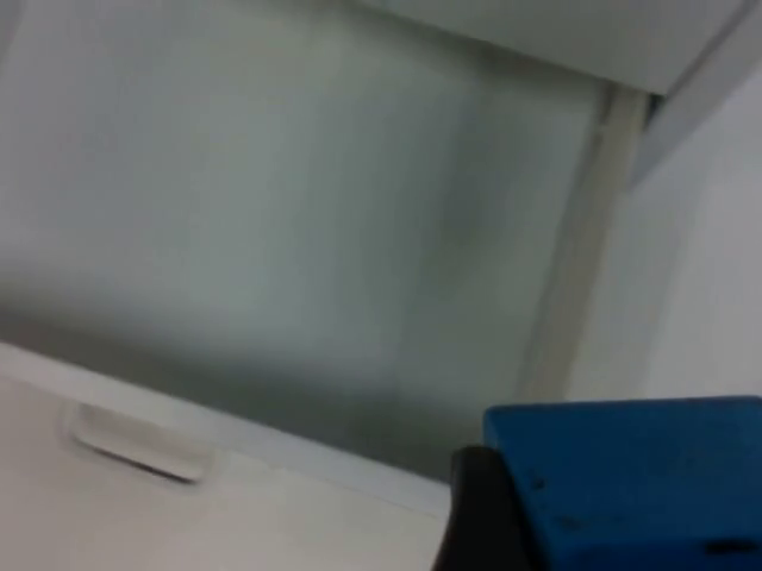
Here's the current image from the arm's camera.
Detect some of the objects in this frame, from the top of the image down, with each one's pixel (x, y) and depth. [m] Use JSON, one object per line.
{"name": "white drawer", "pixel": [324, 238], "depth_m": 0.347}
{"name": "white drawer", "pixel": [66, 506], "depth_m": 0.322}

